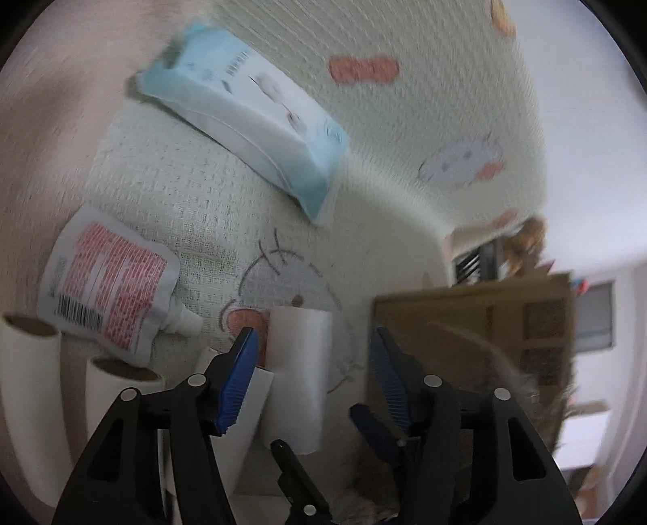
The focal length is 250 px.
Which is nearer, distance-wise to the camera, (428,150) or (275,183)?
(275,183)

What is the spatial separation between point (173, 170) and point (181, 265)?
0.213ft

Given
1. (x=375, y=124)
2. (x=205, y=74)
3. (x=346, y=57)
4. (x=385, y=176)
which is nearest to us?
(x=205, y=74)

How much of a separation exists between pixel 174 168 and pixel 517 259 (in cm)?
95.0

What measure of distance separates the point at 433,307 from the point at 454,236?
1.124 feet

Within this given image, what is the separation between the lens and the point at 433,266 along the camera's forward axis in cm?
38.2

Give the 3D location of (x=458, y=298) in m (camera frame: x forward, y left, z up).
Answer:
(0.188, -0.118, -0.025)

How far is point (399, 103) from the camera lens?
0.200 meters

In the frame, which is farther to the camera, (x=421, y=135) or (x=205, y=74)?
(x=421, y=135)

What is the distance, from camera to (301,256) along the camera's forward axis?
0.205m

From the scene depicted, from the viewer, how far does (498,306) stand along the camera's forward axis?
15.8 cm

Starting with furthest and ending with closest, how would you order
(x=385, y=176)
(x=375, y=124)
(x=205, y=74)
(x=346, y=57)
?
1. (x=385, y=176)
2. (x=375, y=124)
3. (x=346, y=57)
4. (x=205, y=74)

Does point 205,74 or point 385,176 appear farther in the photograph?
point 385,176

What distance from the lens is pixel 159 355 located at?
118 mm

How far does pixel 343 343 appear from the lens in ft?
0.743

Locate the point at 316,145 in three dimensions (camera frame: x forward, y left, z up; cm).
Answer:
(17.4, 0.3, 9.5)

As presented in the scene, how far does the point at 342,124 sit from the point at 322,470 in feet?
1.147

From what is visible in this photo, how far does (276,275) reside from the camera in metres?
0.187

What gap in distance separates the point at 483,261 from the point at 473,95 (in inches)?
27.27

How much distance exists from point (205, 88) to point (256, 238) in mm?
113

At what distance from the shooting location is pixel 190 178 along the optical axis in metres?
0.145

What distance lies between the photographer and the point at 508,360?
0.454ft

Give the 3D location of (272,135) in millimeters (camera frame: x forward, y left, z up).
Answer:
(149, 32, 91)
